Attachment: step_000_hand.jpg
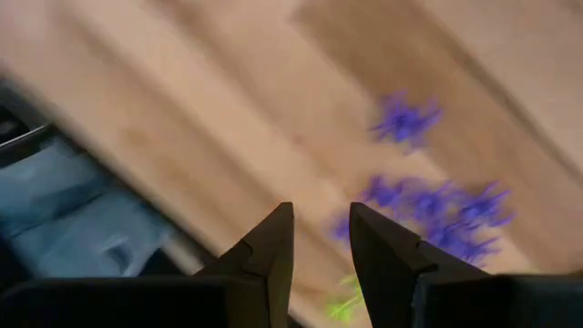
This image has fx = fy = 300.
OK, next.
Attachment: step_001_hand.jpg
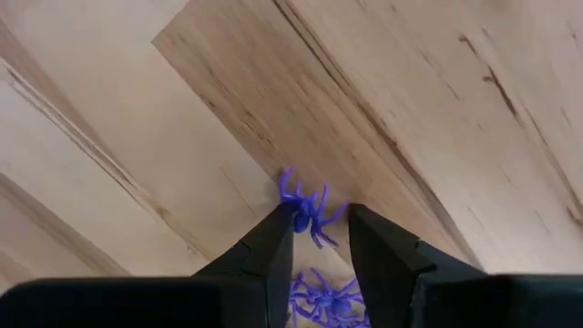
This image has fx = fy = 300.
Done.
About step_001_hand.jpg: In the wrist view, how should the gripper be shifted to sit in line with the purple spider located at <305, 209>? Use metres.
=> 0.008 m to the left and 0.003 m up
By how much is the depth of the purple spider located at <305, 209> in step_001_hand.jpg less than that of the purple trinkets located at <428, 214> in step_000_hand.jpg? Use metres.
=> 0.057 m
